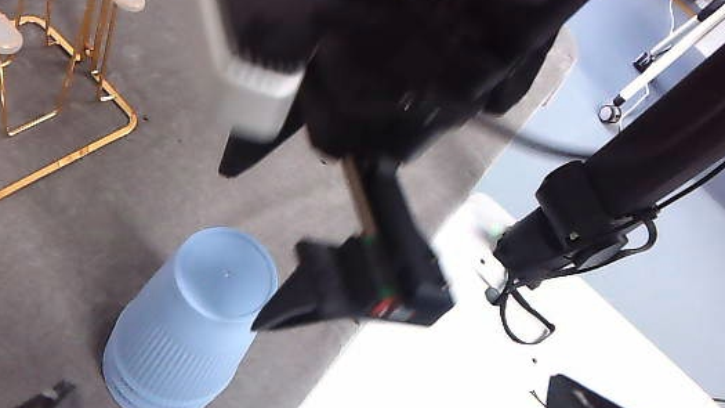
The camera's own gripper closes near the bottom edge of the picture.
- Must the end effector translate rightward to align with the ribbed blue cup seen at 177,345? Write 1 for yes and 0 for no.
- 0
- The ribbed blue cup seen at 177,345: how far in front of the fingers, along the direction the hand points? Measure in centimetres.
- Approximately 20.1 cm.
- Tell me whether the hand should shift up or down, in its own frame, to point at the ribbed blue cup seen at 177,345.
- Down.
